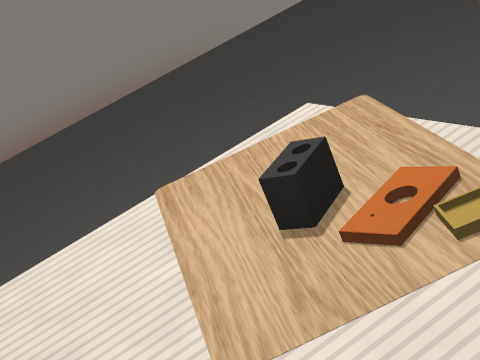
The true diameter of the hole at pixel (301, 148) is 0.021 meters.
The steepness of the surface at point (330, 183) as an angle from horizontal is 90°.
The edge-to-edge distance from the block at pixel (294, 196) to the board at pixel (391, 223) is 0.047 meters.
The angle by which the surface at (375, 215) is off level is 1°.
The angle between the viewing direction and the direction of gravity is 69°.
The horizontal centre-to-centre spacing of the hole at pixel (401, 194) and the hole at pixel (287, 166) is 0.103 meters.
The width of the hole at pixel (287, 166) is 0.021 meters.
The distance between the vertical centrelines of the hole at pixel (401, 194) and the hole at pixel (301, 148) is 0.107 meters.
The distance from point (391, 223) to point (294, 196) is 0.107 meters.
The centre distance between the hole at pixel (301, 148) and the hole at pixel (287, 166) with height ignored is 0.037 meters.
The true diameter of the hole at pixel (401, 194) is 0.032 meters.
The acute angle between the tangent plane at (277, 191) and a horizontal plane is 90°.
